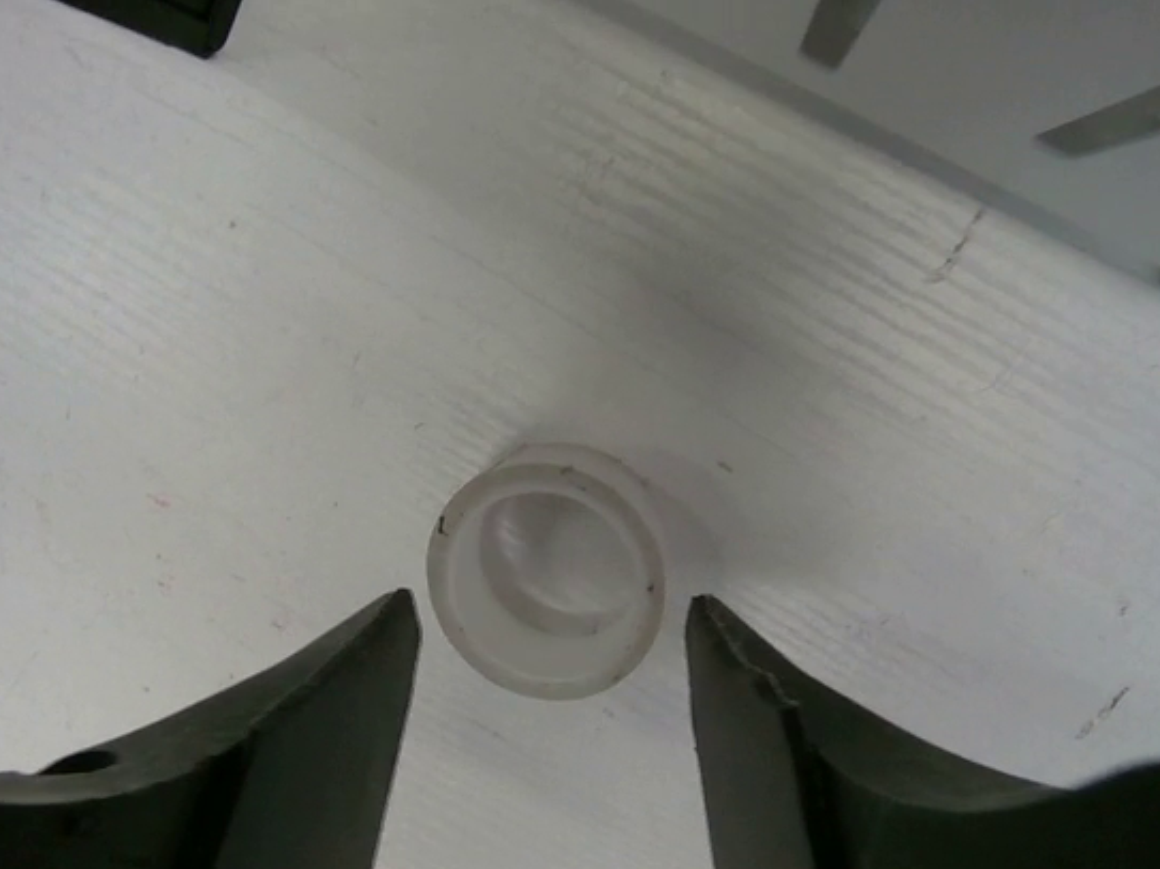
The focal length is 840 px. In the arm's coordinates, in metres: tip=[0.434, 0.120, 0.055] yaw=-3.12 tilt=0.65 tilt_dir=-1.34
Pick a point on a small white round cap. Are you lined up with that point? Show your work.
Small white round cap: at (547, 569)
Going straight down, the gripper lands at: (583, 554)
Offset right in the image: about -0.008 m
Offset up in the image: about -0.005 m
Image right, in the arm's axes = (cos(yaw), sin(yaw)) = (cos(-3.12), sin(-3.12)) = (-1.000, -0.022)
Image up, in the arm's axes = (-sin(yaw), cos(yaw)) = (0.022, -1.000)
Move = offset right * image right + offset up * image up = -0.008 * (-1.000, -0.022) + (-0.005) * (0.022, -1.000) = (0.008, 0.005) m
New position = tip + move = (0.434, 0.120) + (0.008, 0.005) = (0.442, 0.125) m
Distance to move = sqrt(0.008^2 + 0.005^2) = 0.009 m
Lined up (within 0.02 m)? 0.009 < 0.02, so yes
